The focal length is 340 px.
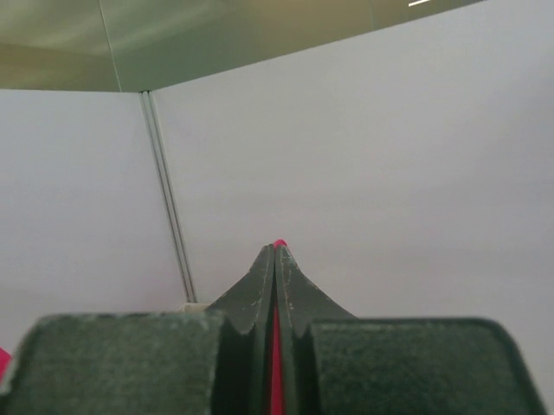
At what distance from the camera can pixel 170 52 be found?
1235 mm

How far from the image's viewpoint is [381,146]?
81.6 centimetres

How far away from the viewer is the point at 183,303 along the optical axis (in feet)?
4.110

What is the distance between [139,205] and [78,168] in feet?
0.727

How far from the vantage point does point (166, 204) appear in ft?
3.847

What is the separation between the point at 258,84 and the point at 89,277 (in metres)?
0.707

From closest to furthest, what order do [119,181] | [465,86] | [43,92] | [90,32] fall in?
[465,86] < [43,92] < [119,181] < [90,32]

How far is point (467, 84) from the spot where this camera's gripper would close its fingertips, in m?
0.743

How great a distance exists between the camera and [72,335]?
3.3 cm

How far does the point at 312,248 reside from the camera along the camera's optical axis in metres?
0.974

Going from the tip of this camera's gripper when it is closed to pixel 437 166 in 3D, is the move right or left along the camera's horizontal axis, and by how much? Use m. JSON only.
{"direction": "right", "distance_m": 0.368}

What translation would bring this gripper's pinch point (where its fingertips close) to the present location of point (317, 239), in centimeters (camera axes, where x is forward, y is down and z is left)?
(81.0, 6.1, -11.2)

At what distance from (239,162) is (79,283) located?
54.9 cm

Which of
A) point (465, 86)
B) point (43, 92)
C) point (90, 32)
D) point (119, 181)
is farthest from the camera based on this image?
point (90, 32)

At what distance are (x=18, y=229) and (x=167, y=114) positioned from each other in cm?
52.6

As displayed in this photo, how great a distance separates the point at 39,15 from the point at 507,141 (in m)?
1.877

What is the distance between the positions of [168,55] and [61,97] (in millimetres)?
498

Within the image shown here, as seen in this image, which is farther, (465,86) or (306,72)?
(306,72)

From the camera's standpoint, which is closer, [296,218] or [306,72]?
[306,72]

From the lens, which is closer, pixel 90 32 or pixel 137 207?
pixel 137 207

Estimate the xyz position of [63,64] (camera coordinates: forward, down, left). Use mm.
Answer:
(1509, -668, 968)

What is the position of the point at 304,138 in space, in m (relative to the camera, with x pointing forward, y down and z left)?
(0.896, -0.195, -0.070)

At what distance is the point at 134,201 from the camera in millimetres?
1056

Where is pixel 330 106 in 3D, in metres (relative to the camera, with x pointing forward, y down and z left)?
(0.844, -0.264, -0.131)

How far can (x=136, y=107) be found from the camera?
1054 millimetres

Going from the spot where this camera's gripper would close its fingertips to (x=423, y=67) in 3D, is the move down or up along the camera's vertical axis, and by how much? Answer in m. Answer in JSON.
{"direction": "up", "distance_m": 0.334}

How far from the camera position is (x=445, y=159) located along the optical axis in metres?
0.762
